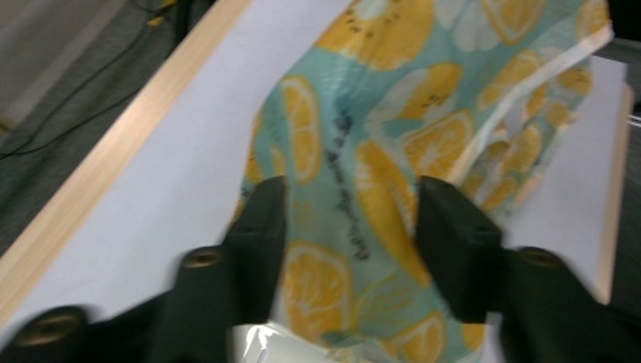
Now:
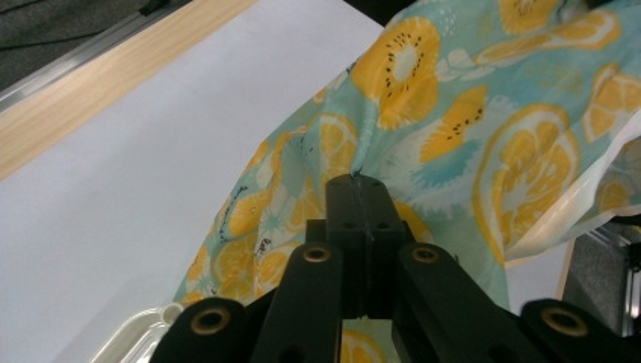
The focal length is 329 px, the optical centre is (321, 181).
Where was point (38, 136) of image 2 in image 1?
[98, 185]
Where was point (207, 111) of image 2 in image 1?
[219, 126]
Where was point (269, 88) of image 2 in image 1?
[267, 90]
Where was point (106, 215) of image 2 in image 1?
[159, 233]
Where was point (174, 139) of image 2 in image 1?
[197, 158]
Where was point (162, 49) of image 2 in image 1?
[172, 85]
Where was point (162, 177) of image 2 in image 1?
[194, 192]
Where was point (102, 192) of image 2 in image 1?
[152, 216]
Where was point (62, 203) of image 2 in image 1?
[126, 231]
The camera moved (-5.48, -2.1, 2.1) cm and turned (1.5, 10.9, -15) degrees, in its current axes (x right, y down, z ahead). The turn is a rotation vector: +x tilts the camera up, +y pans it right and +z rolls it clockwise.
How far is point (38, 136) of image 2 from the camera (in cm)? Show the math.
In image 1: (98, 185)
Lens distortion: small
Corrected for the turn = (98, 185) rotated by (-1.5, -10.9, 15) degrees = (0, 118)
Parallax in x = 0 − 38 = -38 px
Pixels from centre = 0 − 321 = -321 px
Depth = (focal length × move right − pixels from centre × move ahead) / parallax = (329 × (-5.48) − (-321) × 2.1) / (-38) = (-1802.92 − (-674.1)) / (-38) = -1128.82 / (-38) = 29.7 cm
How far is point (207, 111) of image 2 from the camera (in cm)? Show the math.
In image 1: (219, 126)
Lens distortion: small
Corrected for the turn = (219, 126) rotated by (-1.5, -10.9, 15) degrees = (165, 96)
Parallax in x = 165 − 207 = -42 px
Pixels from centre = 165 − 321 = -156 px
Depth = (focal length × move right − pixels from centre × move ahead) / parallax = (329 × (-5.48) − (-156) × 2.1) / (-42) = (-1802.92 − (-327.6)) / (-42) = -1475.32 / (-42) = 35.1 cm
